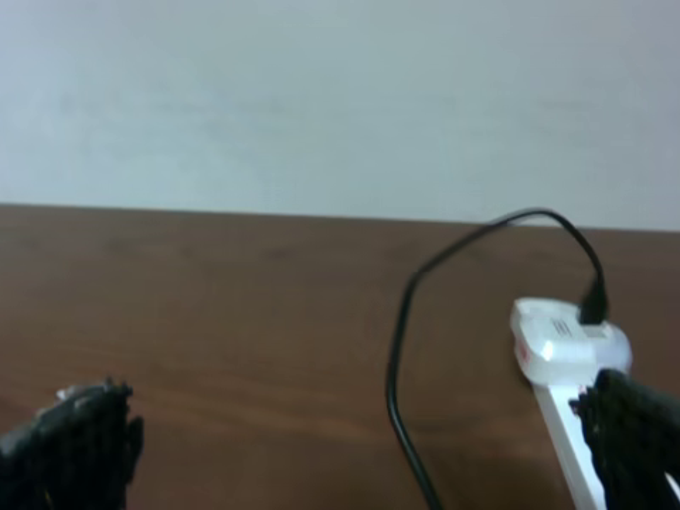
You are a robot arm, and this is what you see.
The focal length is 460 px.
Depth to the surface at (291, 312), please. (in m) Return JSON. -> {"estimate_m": 0.432}
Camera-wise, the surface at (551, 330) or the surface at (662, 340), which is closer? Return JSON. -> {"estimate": "surface at (551, 330)"}
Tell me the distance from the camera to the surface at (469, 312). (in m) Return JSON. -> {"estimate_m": 0.426}
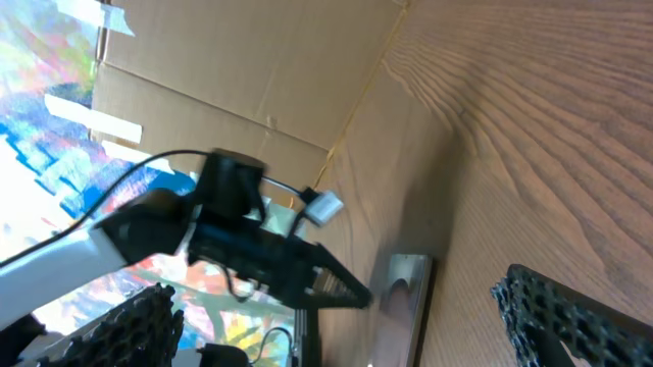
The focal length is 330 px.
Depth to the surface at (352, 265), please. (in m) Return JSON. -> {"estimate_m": 0.513}
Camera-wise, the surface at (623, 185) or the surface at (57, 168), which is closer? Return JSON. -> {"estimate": "surface at (623, 185)"}
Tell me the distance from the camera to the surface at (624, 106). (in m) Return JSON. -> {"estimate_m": 0.204}
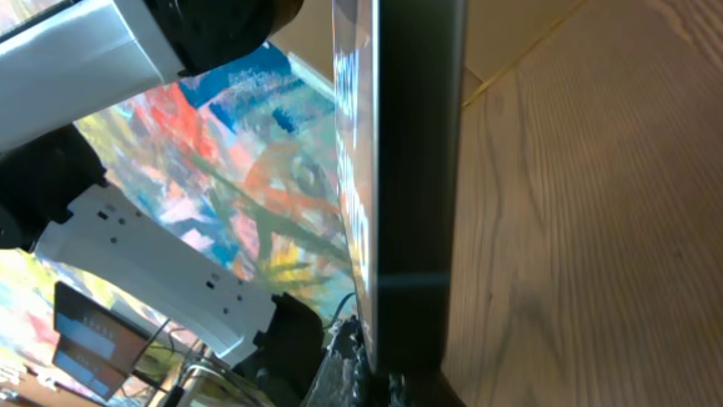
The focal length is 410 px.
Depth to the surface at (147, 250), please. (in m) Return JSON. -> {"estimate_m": 0.347}
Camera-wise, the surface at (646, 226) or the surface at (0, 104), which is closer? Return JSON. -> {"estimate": "surface at (0, 104)"}
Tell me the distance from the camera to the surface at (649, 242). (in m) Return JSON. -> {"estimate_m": 0.294}
